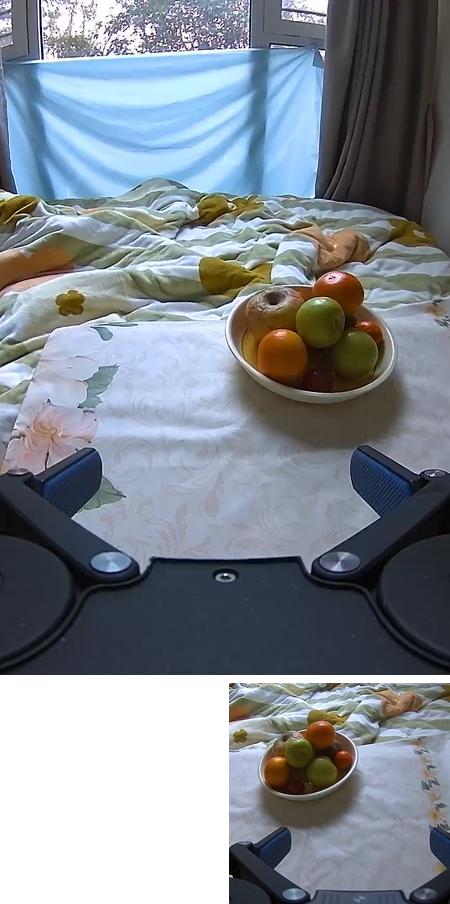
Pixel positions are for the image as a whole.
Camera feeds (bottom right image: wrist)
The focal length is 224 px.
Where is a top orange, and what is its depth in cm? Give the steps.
Location: (320, 735)
Edge pixels: (312, 723), (330, 745)
Span in the image = √((330 - 312)² + (745 - 723)²) = 28 px
Actual span ≈ 5.2 cm
Distance from the camera = focal length × actual span / span in the image = 224 × 5.2 / 28 = 41.6 cm
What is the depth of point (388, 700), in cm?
94.3
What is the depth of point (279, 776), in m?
0.369
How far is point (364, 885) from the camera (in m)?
0.281
